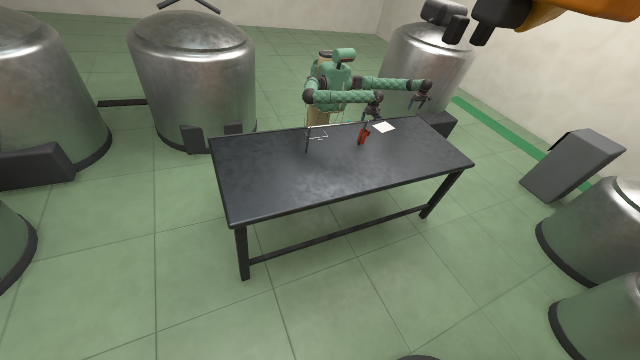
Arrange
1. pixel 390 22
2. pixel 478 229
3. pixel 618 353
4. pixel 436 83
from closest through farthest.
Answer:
1. pixel 618 353
2. pixel 478 229
3. pixel 436 83
4. pixel 390 22

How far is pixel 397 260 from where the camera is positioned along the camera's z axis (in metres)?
2.319

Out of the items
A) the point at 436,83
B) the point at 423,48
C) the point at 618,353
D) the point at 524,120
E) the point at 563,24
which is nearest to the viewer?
the point at 618,353

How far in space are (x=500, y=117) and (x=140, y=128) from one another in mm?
6371

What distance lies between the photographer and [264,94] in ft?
13.444

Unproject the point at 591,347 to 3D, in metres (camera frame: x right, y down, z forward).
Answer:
(2.047, 1.263, 1.846)

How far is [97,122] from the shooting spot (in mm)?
2504

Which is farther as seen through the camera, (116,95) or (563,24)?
(563,24)

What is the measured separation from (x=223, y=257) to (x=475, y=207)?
114.89 inches

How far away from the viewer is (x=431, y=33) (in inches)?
128.60

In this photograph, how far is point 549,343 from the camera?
6.622ft

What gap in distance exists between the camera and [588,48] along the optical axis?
3.965 meters

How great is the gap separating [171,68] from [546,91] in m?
6.029

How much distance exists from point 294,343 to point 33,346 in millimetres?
1574

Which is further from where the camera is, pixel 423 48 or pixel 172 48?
pixel 423 48

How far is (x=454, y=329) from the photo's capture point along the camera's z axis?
1.967 m

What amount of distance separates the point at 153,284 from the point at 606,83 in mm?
6528

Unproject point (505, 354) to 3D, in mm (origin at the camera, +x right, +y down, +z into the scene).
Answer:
(1440, 1355, 1901)

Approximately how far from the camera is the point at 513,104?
5039 millimetres

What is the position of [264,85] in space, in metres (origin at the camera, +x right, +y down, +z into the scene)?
(-0.979, -1.667, 4.321)

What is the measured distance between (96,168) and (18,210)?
0.622 meters

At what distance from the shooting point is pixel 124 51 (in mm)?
4315
